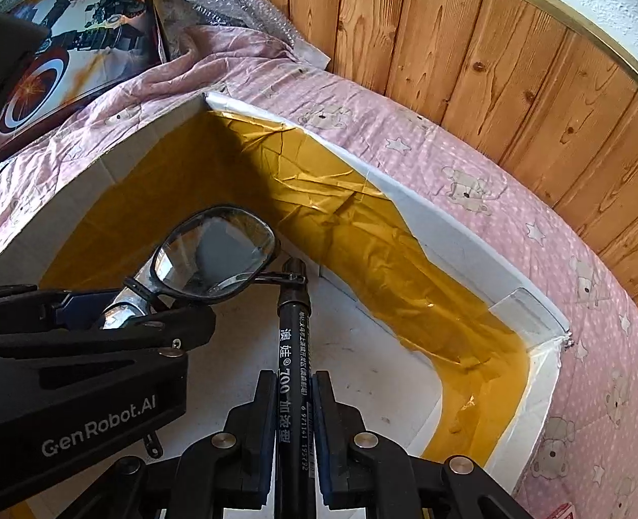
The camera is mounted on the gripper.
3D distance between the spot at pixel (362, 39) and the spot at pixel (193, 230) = 37.2cm
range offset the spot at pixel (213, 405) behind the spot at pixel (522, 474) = 11.1cm
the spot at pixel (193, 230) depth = 14.9cm
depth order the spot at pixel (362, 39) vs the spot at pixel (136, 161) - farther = the spot at pixel (362, 39)
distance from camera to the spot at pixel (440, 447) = 14.1cm
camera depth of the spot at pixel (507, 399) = 11.6cm
